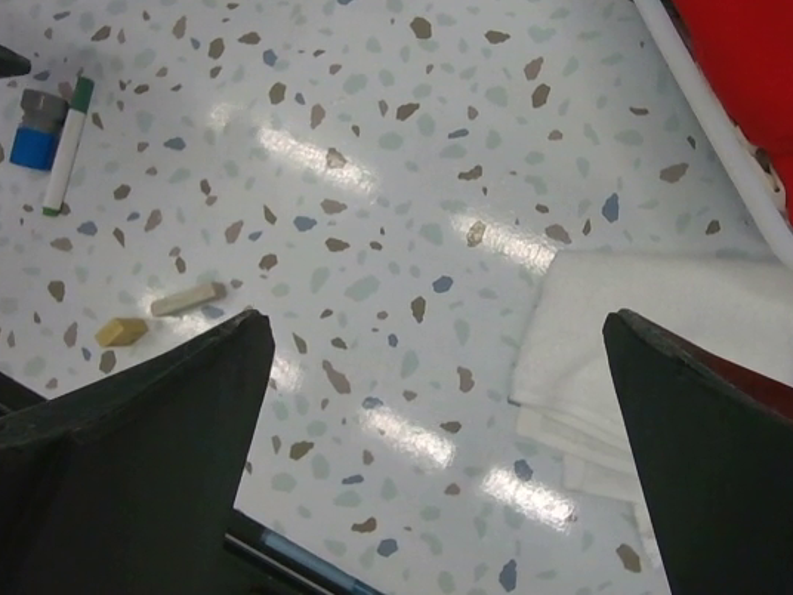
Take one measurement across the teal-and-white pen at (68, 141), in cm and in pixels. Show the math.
Real size: about 12.2 cm
Edge pixels: (49, 214), (86, 77)
Apparent size = sqrt((86 - 49)^2 + (214 - 77)^2) = 142 px
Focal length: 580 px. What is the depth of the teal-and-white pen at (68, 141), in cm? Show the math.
Distance = focal length * real size / apparent size = 580 * 12.2 / 142 = 49.8 cm
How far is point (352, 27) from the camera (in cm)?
48.0
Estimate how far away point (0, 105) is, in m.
0.512
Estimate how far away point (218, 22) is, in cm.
49.6
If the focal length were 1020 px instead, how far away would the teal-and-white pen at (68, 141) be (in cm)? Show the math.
Distance = focal length * real size / apparent size = 1020 * 12.2 / 142 = 87.6 cm
